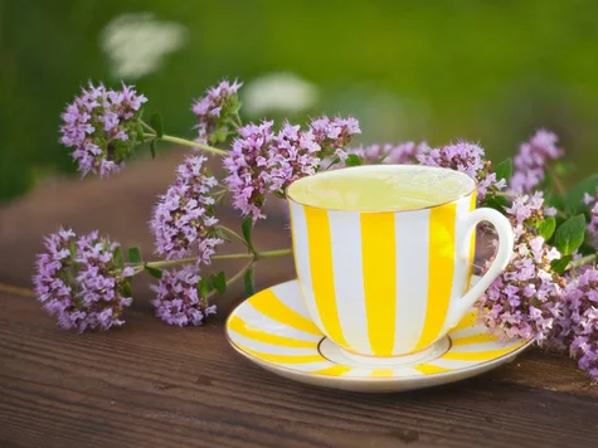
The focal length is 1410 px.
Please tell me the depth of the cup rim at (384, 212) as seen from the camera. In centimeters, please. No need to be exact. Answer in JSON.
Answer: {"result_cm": 61}
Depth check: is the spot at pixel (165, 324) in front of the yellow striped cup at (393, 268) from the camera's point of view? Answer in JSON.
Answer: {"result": false}
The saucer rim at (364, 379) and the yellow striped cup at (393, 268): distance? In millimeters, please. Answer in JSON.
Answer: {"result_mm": 51}
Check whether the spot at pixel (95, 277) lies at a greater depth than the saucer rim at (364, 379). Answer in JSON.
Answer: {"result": true}
